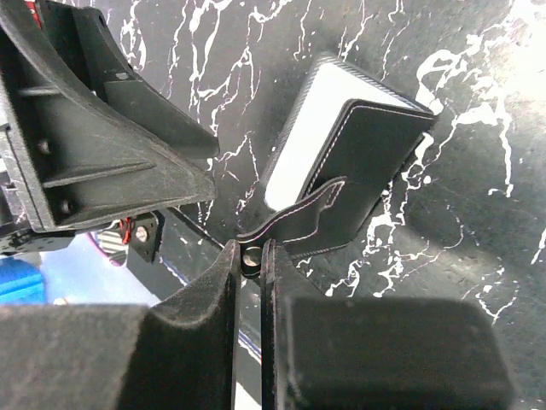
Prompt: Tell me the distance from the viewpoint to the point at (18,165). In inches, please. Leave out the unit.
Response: 5.5

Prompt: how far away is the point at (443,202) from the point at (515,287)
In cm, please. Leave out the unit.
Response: 6.1

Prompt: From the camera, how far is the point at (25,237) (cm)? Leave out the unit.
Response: 32.4

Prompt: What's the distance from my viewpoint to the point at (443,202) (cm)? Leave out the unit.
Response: 20.5

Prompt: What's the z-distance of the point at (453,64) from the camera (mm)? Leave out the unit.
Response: 189

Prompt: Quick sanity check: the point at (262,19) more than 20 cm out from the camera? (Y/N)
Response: Y.

